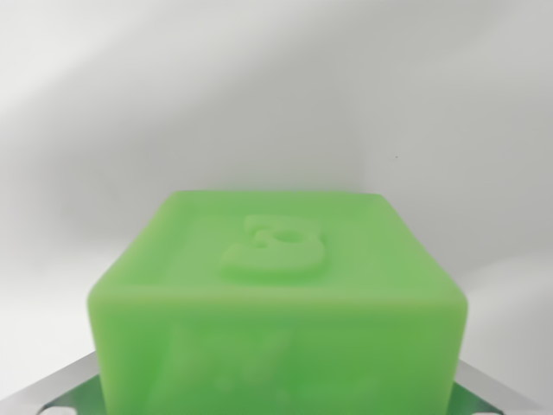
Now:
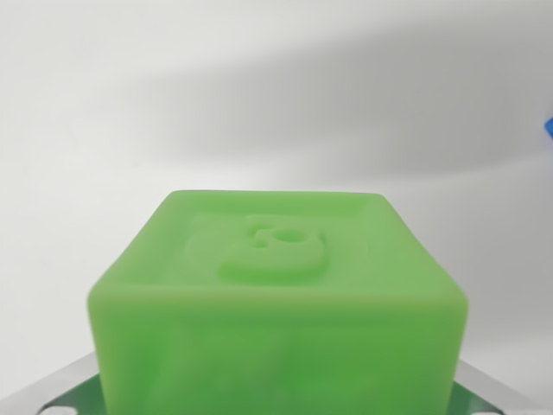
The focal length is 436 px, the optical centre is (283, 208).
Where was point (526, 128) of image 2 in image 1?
out of view
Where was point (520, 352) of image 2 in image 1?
out of view
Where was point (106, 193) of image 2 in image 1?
hidden
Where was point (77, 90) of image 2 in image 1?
[93, 87]
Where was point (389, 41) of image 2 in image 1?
out of view
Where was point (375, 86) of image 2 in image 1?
out of view
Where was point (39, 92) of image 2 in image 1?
[22, 113]
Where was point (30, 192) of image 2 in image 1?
[64, 306]
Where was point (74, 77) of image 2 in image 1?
[80, 61]
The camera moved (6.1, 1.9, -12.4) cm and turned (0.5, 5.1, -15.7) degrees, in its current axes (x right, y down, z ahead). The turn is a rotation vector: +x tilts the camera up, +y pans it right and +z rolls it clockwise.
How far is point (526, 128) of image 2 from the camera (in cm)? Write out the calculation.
In image 1: out of view, so can't triangulate
Depth ≈ 23.7 cm
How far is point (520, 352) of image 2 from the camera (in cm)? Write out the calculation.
In image 1: out of view, so can't triangulate
Depth ≈ 27.6 cm
